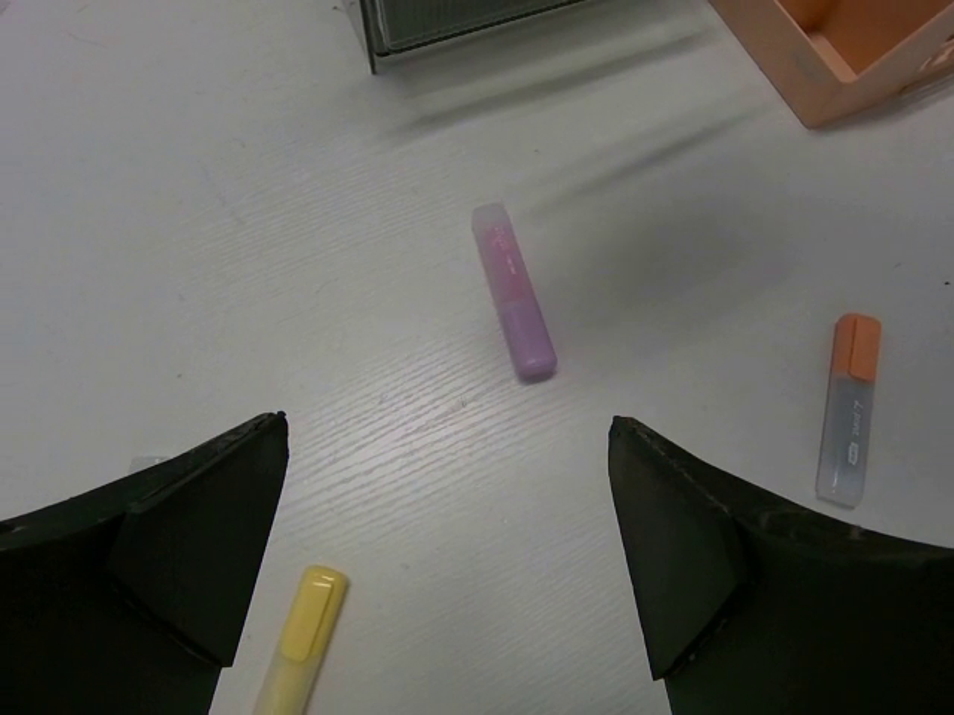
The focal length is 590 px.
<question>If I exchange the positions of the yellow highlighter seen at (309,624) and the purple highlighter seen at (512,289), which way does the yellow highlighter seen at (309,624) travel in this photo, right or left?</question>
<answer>Right.</answer>
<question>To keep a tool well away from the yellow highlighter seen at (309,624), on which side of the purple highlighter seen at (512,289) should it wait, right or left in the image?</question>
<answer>Right.</answer>
